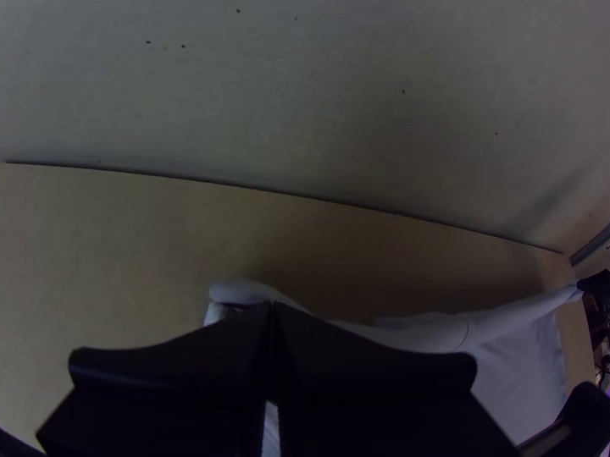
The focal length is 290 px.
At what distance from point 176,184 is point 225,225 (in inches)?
2.71

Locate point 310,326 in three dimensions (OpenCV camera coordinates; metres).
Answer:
(0.002, 0.025, 0.072)

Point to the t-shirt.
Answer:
[427, 334]

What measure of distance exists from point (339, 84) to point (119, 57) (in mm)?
190

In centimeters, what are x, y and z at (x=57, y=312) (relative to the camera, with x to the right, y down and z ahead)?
(-19.9, 7.0, 16.7)

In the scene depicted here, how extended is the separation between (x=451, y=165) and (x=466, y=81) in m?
0.113

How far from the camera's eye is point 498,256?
1.417 feet

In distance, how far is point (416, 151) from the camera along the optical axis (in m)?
0.299

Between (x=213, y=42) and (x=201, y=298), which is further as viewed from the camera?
(x=201, y=298)

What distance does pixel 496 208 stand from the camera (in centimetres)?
39.4

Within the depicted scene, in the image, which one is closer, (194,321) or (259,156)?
(194,321)

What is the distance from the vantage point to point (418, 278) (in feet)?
1.073

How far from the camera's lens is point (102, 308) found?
18.8 centimetres

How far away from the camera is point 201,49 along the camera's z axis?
190 mm

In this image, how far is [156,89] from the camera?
8.23 inches

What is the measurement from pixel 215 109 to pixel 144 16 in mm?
109

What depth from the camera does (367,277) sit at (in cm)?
30.0

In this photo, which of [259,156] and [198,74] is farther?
[259,156]
